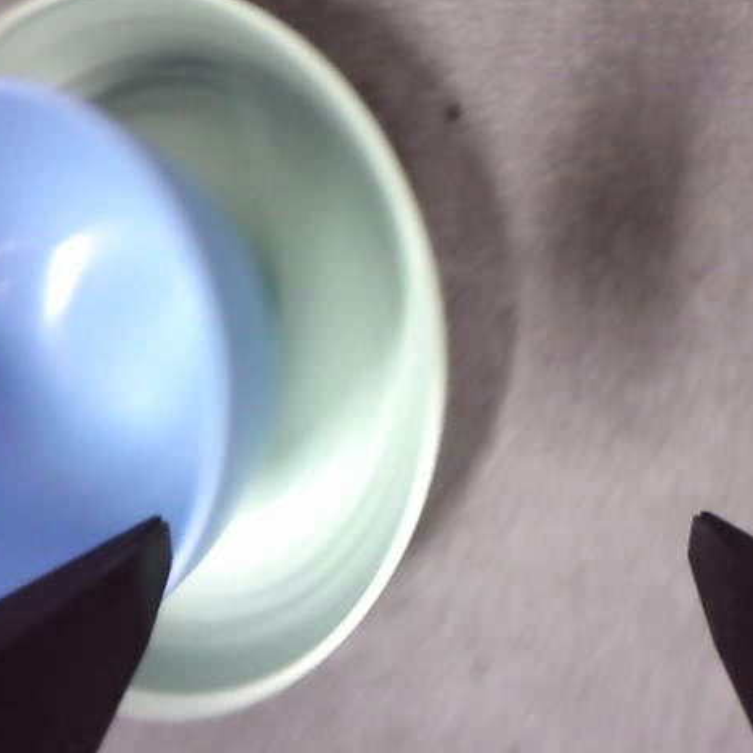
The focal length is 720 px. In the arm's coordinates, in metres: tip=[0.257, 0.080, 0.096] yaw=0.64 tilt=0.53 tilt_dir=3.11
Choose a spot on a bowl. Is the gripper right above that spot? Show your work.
Bowl: at (39, 334)
Where the gripper would land: (549, 464)
Error right in the image ≈ -0.165 m
Error up in the image ≈ 0.030 m
Image right, in the arm's axes = (cos(yaw), sin(yaw)) = (cos(0.64), sin(0.64)) = (0.802, 0.597)
Image up, in the arm's axes = (-sin(yaw), cos(yaw)) = (-0.597, 0.802)
Move = error right * image right + error up * image up = -0.165 * (0.802, 0.597) + 0.030 * (-0.597, 0.802) = (-0.150, -0.074) m
Goal = tip + move = (0.257, 0.080) + (-0.150, -0.074) = (0.107, 0.006) m
Length of the move = sqrt((-0.150)^2 + (-0.074)^2) = 0.167 m
Lined up (within 0.02 m)? 0.167 >= 0.02, so no
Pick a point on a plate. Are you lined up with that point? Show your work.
Plate: at (337, 381)
Where the gripper would land: (549, 464)
Error right in the image ≈ -0.061 m
Error up in the image ≈ 0.019 m
Image right, in the arm's axes = (cos(yaw), sin(yaw)) = (cos(0.64), sin(0.64)) = (0.802, 0.597)
Image up, in the arm's axes = (-sin(yaw), cos(yaw)) = (-0.597, 0.802)
Move = error right * image right + error up * image up = -0.061 * (0.802, 0.597) + 0.019 * (-0.597, 0.802) = (-0.060, -0.021) m
Goal = tip + move = (0.257, 0.080) + (-0.060, -0.021) = (0.197, 0.059) m
Length of the move = sqrt((-0.060)^2 + (-0.021)^2) = 0.064 m
Lined up (within 0.02 m)? 0.064 >= 0.02, so no
